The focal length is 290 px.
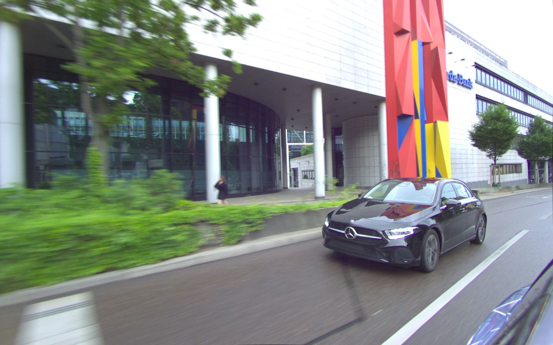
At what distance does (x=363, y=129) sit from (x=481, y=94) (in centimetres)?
1678

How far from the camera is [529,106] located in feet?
151

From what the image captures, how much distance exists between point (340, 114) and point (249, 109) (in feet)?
38.2

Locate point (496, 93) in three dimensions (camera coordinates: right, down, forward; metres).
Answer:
(28.91, -9.51, 36.95)

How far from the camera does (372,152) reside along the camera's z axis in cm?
2923

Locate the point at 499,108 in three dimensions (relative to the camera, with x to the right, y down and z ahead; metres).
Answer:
(19.36, -5.01, 24.39)

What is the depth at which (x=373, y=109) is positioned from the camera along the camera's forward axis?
27184 millimetres

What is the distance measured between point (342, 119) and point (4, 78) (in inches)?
1098

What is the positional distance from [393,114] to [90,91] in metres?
12.8

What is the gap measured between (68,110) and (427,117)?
1872 centimetres

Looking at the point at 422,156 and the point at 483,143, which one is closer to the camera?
the point at 422,156

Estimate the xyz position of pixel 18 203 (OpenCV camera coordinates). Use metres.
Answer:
(-4.95, 0.65, 5.55)

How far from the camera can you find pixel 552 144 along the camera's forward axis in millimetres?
32486

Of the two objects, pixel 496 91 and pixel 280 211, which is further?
pixel 496 91

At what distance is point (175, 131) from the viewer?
16.4 meters

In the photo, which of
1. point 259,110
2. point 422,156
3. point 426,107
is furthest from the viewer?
point 259,110

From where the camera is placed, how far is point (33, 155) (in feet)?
41.1

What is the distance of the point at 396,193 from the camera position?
264 inches

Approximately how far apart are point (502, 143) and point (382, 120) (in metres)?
10.6

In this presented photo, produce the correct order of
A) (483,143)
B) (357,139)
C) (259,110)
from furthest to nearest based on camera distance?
(357,139)
(483,143)
(259,110)

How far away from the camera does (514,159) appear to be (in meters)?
40.7

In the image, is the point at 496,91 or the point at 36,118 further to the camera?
the point at 496,91

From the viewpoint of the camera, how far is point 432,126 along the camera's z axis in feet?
53.9
